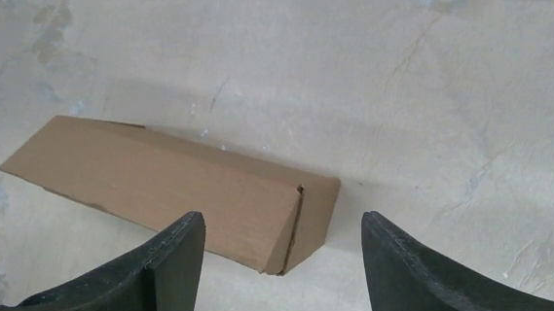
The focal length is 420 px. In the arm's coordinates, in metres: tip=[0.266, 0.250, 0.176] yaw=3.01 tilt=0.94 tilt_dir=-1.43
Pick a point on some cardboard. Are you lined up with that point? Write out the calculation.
Cardboard: at (136, 172)
Spot straight below the gripper: (363, 196)
Gap right in the image ≈ -0.119 m
Gap up in the image ≈ 0.017 m
Image right, in the arm's axes = (cos(yaw), sin(yaw)) = (cos(3.01), sin(3.01)) = (-0.991, 0.131)
Image up, in the arm's axes = (-sin(yaw), cos(yaw)) = (-0.131, -0.991)
Move = gap right · image right + gap up · image up = -0.119 · (-0.991, 0.131) + 0.017 · (-0.131, -0.991) = (0.116, -0.032) m
New position = tip + move = (0.266, 0.250) + (0.116, -0.032) = (0.382, 0.218) m
Distance to move = √(0.116² + (-0.032)²) = 0.120 m
Lined up (within 0.02 m)? 0.120 ≥ 0.02, so no
